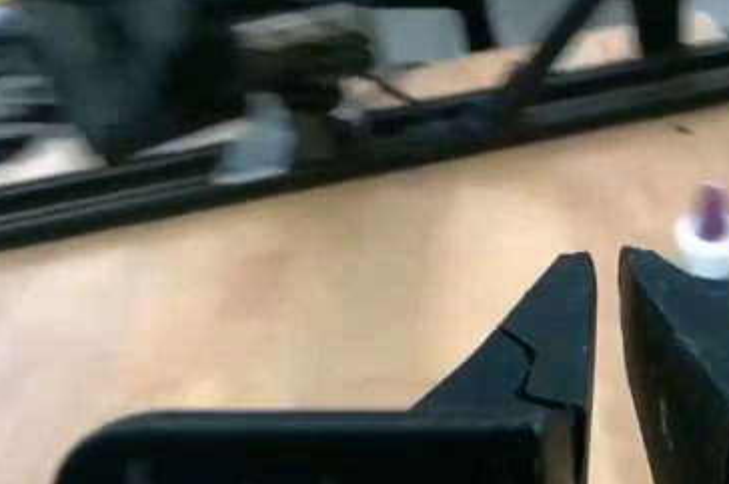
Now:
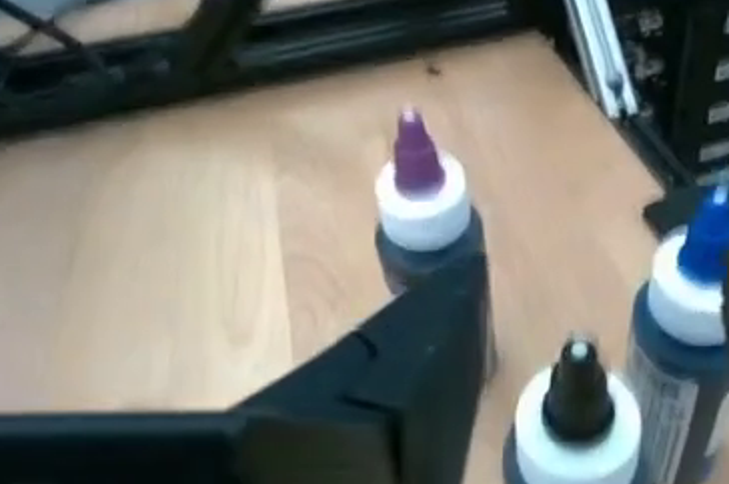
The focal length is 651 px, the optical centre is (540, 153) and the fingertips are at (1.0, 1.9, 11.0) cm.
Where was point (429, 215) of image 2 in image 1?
[724, 253]
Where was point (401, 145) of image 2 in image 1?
[698, 208]
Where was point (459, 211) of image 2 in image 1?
out of view
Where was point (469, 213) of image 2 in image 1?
out of view
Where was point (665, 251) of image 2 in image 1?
out of view
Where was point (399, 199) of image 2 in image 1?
[696, 239]
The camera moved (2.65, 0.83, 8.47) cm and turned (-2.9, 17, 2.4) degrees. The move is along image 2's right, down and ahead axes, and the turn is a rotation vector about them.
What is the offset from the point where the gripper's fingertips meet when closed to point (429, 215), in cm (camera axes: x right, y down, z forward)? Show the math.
Match in image 1: (724, 253)
Lens distortion: small
Corrected for the turn = (724, 253) rotated by (2.9, -17, -2.4) degrees = (529, 213)
Parallax in x = 529 - 429 = 100 px
Pixels from centre = 529 - 540 = -11 px
Depth = (focal length × move right - pixels from centre × move ahead) / parallax = (651 × 2.65 - (-11) × 8.47) / 100 = (1725.15 - (-93.17)) / 100 = 1818.32 / 100 = 18.2 cm
Right of the camera = (x - centre x) × depth / focal length = (429 - 540) × 18.2 / 651 = -3.1 cm
Down from the camera = (y - centre y) × depth / focal length = (215 - 153) × 18.2 / 651 = 1.7 cm
From the fingertips = (right, down, depth) - fingertips = (-3.1, 1.7, 18.2) - (1.0, 1.9, 11.0) = (-4.1, -0.2, 7.2) cm
Would the fingertips close on that exact spot? no
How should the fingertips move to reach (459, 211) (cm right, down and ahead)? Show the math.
Match in image 1: out of view, so can't triangulate
Depth ≈ 19.4 cm
Right of the camera = (x - centre x) × depth / focal length = (459 - 540) × 19.4 / 651 = -2.4 cm
Down from the camera = (y - centre y) × depth / focal length = (211 - 153) × 19.4 / 651 = 1.7 cm
From the fingertips = (right, down, depth) - fingertips = (-2.4, 1.7, 19.4) - (1.0, 1.9, 11.0) = (-3.4, -0.2, 8.4) cm
Would the fingertips close on that exact spot? no
